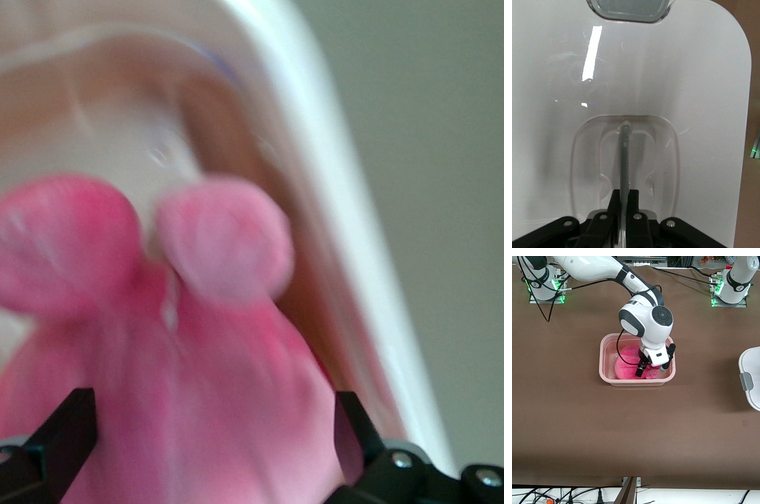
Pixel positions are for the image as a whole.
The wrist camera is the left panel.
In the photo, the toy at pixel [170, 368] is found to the left of the gripper.
